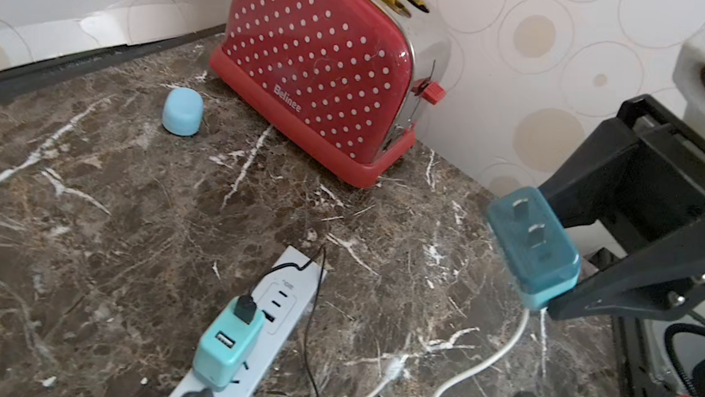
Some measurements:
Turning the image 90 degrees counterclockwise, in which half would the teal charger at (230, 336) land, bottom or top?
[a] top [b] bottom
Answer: [b]
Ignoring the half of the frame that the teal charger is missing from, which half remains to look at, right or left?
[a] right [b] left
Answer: [b]
